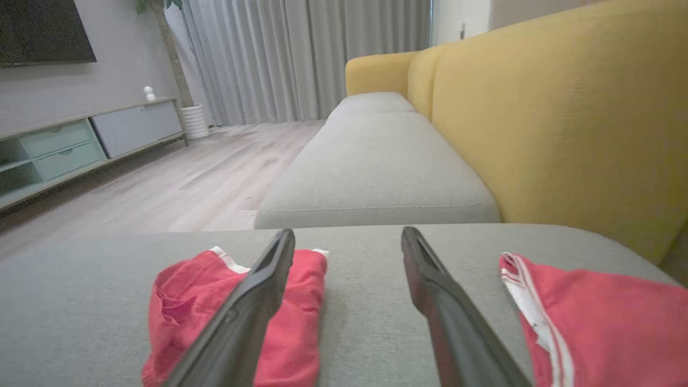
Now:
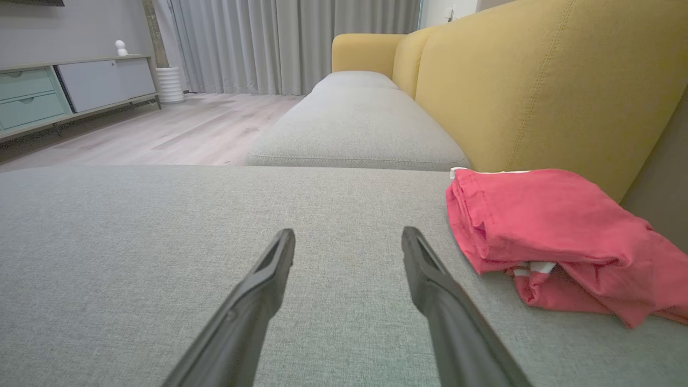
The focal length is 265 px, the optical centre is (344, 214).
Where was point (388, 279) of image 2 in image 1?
out of view
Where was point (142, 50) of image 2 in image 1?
[168, 92]
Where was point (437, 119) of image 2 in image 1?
[456, 144]
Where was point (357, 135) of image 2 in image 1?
[369, 179]
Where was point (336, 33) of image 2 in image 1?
[349, 53]
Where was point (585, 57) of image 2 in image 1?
[619, 88]
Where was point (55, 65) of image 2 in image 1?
[90, 117]
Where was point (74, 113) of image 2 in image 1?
[108, 158]
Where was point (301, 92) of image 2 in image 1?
[318, 116]
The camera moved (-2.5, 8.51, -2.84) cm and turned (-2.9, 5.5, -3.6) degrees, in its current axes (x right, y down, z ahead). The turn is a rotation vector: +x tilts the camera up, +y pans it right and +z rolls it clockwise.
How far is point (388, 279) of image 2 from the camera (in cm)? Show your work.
Same point in image 1: out of view, so can't triangulate
Estimated depth ≈ 21.8 cm
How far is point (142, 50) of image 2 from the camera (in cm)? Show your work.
Same point in image 1: (168, 92)
Lens distortion: too large to triangulate
Estimated depth ≈ 259.4 cm
